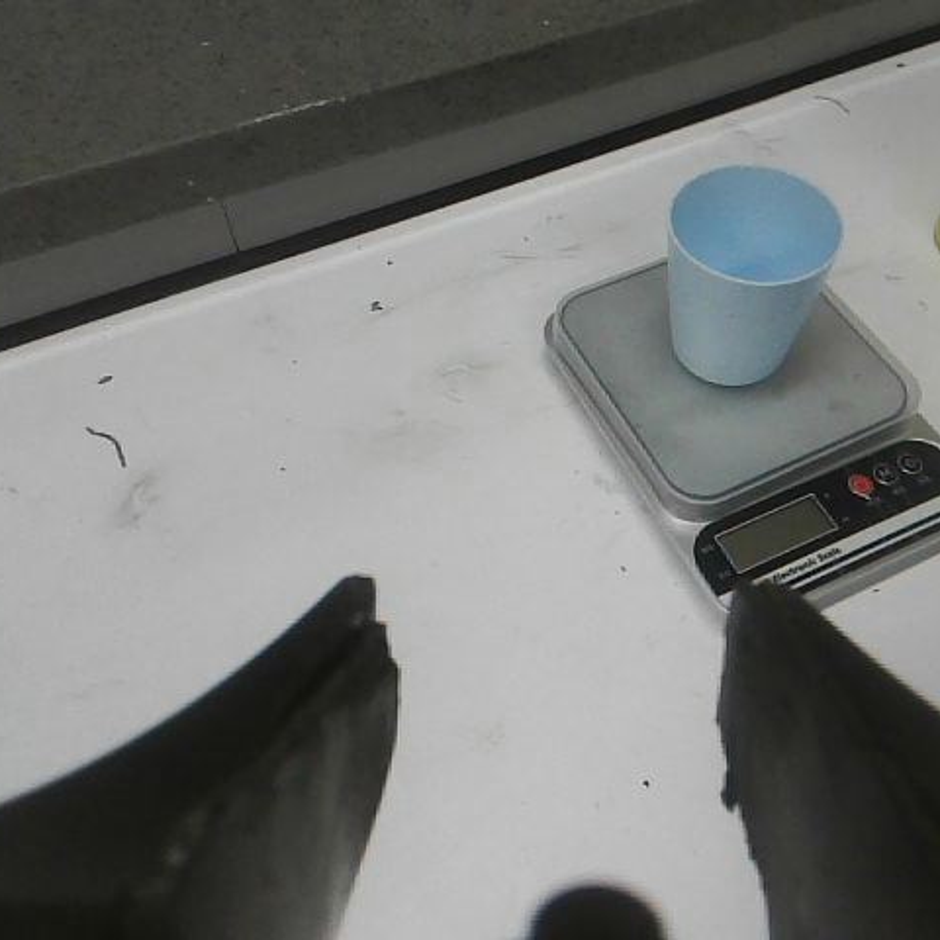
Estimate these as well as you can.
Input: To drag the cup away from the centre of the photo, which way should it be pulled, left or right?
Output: right
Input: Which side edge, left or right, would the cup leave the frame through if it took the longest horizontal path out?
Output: left
